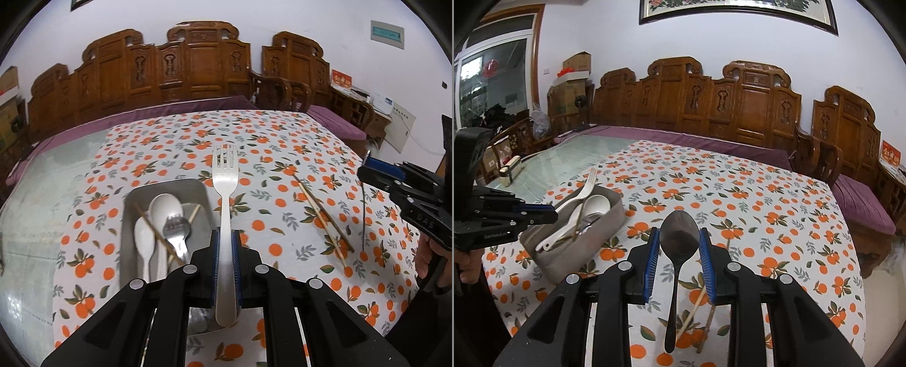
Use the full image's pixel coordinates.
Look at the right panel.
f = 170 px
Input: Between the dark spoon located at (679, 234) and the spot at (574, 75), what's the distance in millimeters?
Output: 2232
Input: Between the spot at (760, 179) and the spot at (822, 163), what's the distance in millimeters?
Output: 525
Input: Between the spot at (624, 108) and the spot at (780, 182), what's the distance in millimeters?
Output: 1608
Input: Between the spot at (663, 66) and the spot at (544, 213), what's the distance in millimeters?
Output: 1565
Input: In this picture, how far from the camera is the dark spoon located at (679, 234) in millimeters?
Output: 109
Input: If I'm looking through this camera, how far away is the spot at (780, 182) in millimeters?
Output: 483
